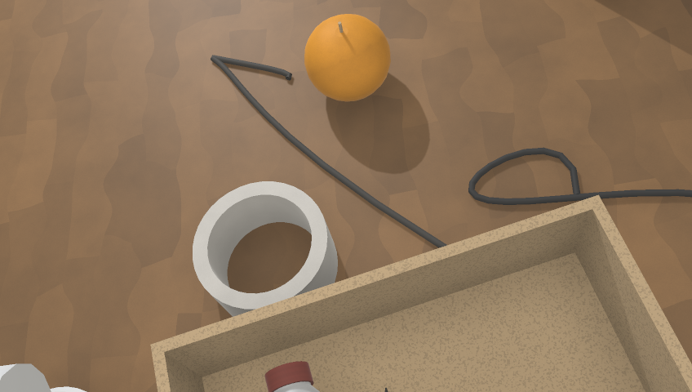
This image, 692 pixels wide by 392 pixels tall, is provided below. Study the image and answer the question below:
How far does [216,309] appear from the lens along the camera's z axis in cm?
51.5

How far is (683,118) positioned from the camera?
1.744 feet

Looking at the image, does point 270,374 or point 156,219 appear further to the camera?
point 156,219

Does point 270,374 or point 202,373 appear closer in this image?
point 270,374

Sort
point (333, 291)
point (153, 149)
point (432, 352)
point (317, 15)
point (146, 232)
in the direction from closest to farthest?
point (333, 291)
point (432, 352)
point (146, 232)
point (153, 149)
point (317, 15)

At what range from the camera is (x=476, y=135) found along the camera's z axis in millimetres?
552

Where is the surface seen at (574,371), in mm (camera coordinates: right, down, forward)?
(153, 117, 455)

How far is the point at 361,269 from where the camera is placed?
513mm

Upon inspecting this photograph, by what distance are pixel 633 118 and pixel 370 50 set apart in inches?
8.49

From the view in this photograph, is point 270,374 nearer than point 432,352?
Yes

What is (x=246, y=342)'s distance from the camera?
0.46 m

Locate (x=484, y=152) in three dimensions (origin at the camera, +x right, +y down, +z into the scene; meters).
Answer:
(0.111, -0.035, 0.543)

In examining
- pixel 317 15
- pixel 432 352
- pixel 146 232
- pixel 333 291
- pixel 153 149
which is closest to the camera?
pixel 333 291

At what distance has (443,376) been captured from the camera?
0.47 metres

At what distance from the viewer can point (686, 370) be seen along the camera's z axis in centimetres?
37.7

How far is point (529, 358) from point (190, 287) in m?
0.26

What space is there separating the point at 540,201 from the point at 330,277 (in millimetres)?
169

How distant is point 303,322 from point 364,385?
6.5 centimetres

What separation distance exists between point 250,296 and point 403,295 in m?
0.10

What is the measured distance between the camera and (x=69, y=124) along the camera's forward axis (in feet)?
2.03

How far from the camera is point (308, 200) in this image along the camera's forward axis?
0.49 metres

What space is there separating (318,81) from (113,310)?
0.794ft

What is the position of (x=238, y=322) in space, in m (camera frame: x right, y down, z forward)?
(-0.068, 0.080, 0.428)
